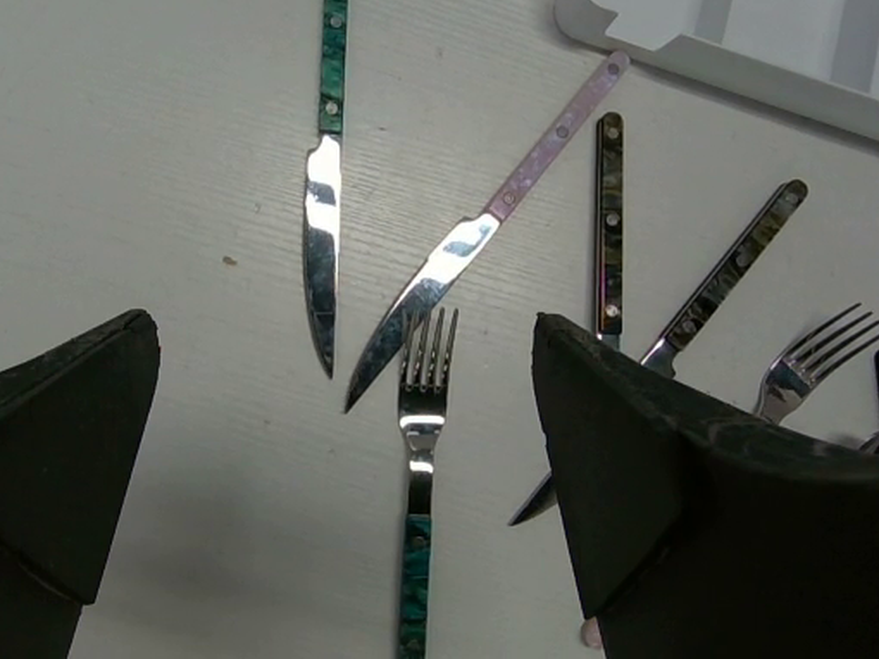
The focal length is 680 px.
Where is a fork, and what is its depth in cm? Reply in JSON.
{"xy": [810, 361], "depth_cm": 35.0}
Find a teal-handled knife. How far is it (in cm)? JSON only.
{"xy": [323, 163], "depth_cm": 34.0}
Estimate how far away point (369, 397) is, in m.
0.329
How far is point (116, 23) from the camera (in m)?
0.341
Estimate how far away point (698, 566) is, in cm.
7.3
